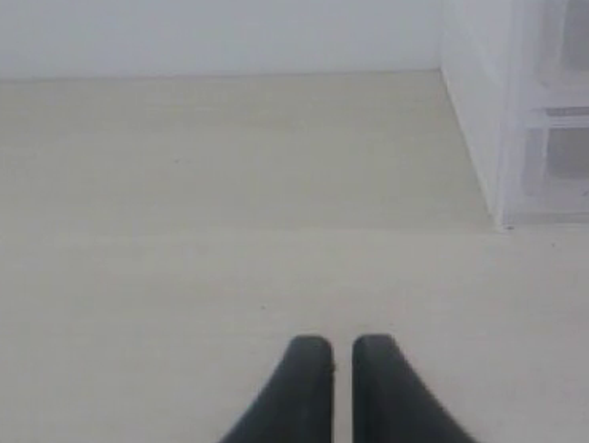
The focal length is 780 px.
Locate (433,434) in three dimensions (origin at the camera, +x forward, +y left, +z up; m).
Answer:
(0.085, -0.015, -0.023)

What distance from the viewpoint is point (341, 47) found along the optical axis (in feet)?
2.17

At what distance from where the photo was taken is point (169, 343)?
40.2cm

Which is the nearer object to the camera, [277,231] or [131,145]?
[277,231]

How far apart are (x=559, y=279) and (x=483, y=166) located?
0.10 metres

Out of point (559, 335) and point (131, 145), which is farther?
point (131, 145)

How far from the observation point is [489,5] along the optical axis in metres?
0.46

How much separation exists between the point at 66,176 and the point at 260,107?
0.531 feet

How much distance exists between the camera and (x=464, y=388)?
36.3 centimetres

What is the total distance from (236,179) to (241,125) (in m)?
0.08

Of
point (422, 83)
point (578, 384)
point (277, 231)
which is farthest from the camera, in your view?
point (422, 83)

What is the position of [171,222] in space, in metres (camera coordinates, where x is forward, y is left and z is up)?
(0.496, 0.077, 0.000)

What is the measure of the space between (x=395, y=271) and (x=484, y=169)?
102 millimetres

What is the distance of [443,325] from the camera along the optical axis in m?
0.40

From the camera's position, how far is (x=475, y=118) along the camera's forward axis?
0.52m

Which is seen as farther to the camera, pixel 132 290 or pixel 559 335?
pixel 132 290

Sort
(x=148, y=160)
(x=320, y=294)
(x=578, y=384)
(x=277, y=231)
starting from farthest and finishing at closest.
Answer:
(x=148, y=160) → (x=277, y=231) → (x=320, y=294) → (x=578, y=384)

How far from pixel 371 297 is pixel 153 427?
133 mm

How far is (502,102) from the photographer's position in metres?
0.44

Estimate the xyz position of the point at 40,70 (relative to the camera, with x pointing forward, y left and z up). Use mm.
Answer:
(684, 215, 128)

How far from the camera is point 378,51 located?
662 mm

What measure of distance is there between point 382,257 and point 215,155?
0.17m

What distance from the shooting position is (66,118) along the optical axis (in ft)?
2.06
